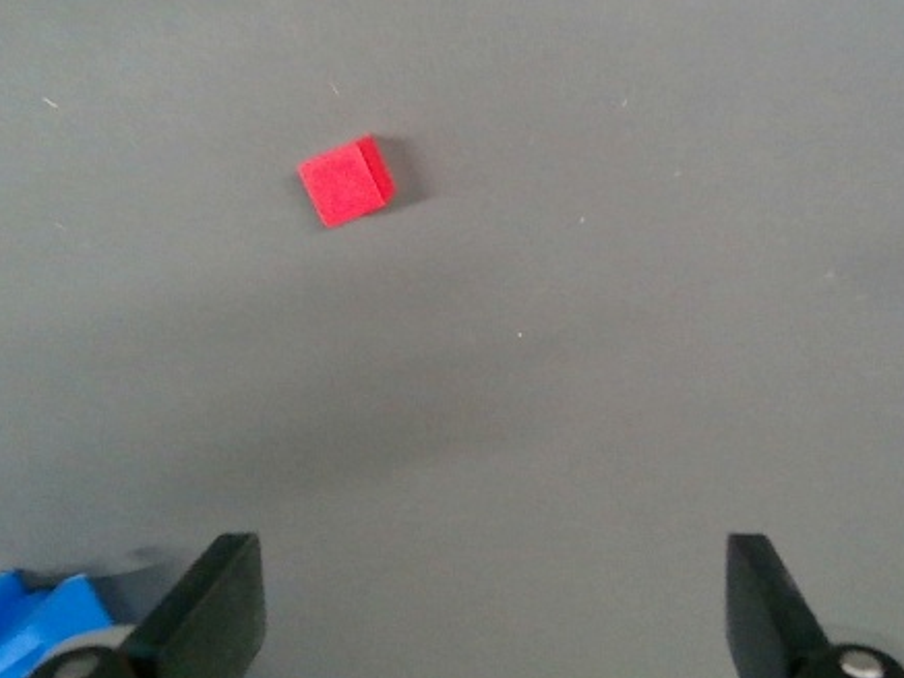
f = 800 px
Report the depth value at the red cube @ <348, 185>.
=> Roughly 42.1 centimeters
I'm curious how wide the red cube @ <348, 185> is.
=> Roughly 4.3 centimeters
